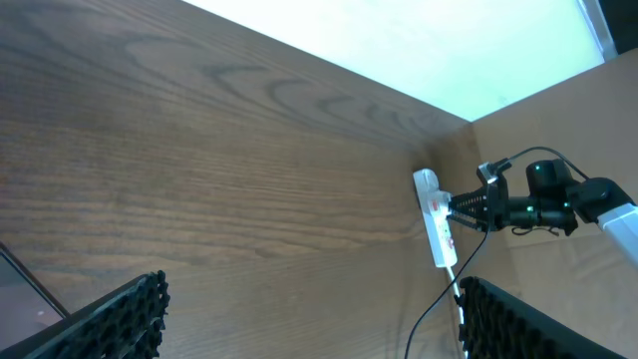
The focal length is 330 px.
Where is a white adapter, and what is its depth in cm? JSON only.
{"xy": [435, 198], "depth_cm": 66.6}
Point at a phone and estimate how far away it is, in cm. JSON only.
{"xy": [32, 310], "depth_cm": 24.6}
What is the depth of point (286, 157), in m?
0.48
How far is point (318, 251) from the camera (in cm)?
46.8
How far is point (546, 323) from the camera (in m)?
0.07
